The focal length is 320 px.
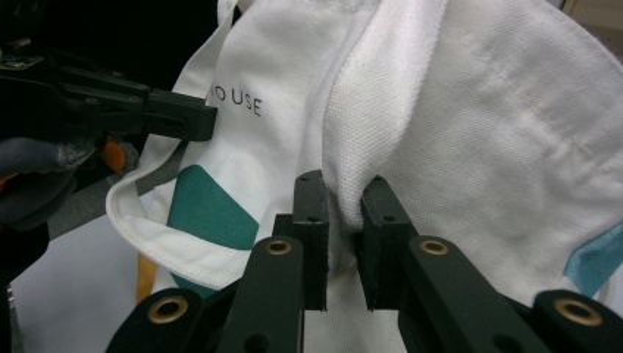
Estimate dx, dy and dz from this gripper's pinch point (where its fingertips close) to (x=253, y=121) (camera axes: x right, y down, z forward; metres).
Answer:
(-0.041, -0.037, 0.065)

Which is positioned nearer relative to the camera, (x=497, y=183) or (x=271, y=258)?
(x=271, y=258)

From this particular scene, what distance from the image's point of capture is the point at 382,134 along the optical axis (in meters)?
0.091

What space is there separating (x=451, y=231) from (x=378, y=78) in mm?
56

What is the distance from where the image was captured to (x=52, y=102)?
149 mm

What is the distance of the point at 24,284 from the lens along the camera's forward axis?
313 mm

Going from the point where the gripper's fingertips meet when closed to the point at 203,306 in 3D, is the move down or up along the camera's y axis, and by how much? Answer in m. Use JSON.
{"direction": "down", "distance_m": 0.017}

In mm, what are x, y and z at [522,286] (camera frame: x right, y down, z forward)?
(71, 37, 106)

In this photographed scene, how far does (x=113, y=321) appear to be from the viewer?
0.910 ft

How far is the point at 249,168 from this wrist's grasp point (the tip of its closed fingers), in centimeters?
8.2

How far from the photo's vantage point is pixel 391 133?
0.091 meters

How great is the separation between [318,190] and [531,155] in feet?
0.266

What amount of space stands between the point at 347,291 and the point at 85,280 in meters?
0.318

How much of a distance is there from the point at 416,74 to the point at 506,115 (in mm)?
31

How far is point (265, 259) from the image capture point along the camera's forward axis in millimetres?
65

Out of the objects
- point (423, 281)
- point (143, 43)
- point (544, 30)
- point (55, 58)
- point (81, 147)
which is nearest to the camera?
point (423, 281)

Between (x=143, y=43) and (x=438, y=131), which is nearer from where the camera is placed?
(x=438, y=131)

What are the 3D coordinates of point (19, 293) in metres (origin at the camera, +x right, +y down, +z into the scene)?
(-0.281, 0.113, 0.307)

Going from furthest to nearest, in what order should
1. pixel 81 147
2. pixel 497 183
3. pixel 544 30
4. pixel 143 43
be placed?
pixel 143 43
pixel 81 147
pixel 497 183
pixel 544 30

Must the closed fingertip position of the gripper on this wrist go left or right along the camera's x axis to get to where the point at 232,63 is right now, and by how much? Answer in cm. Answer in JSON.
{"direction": "left", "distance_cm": 5.3}

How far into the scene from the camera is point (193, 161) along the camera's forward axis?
20.9 centimetres

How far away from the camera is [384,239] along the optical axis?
0.248ft

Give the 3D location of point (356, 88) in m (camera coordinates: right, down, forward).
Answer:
(0.013, -0.025, 0.093)

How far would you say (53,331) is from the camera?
0.905 feet

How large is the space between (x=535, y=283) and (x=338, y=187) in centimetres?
7.5

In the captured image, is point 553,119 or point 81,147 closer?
point 553,119

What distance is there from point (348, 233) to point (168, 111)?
5.75 inches
